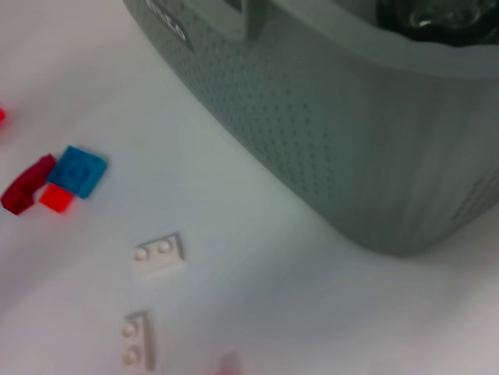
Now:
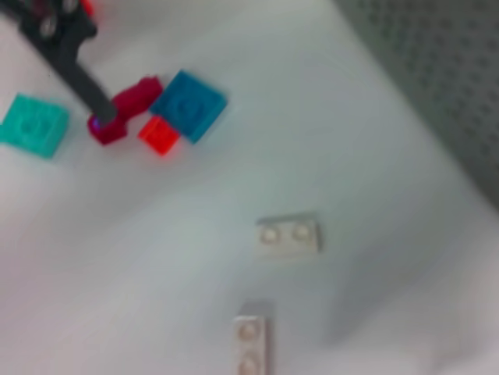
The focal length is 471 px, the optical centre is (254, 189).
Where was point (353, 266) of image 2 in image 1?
[208, 266]
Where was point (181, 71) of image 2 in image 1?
[69, 146]
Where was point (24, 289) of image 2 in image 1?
out of view
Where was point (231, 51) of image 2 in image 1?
[109, 126]
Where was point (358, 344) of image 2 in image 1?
[215, 323]
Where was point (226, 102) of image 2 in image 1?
[107, 163]
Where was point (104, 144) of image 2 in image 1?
[16, 214]
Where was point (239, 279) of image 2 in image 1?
[124, 294]
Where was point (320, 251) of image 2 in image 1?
[183, 259]
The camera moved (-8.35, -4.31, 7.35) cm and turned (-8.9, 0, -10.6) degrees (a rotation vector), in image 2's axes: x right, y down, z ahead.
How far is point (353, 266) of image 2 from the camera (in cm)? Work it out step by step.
Same point in image 1: (208, 266)
Lens distortion: small
Without the rotation = (208, 266) rotated by (8.9, 0, 10.6) degrees = (202, 183)
Disparity in x = 202 - 353 = -151 px
Pixels from centre = 202 - 254 = -52 px
Depth = (focal length × move right - pixels from centre × move ahead) / disparity = (471 × (-8.35) - (-52) × 7.35) / (-151) = (-3932.85 - (-382.2)) / (-151) = -3550.65 / (-151) = 23.5 cm
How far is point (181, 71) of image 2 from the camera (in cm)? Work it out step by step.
Same point in image 1: (69, 146)
Lens distortion: small
Without the rotation = (69, 146) rotated by (8.9, 0, 10.6) degrees = (81, 36)
Disparity in x = 81 - 181 = -100 px
Pixels from centre = 81 - 254 = -173 px
Depth = (focal length × move right - pixels from centre × move ahead) / disparity = (471 × (-8.35) - (-173) × 7.35) / (-100) = (-3932.85 - (-1271.55)) / (-100) = -2661.3 / (-100) = 26.6 cm
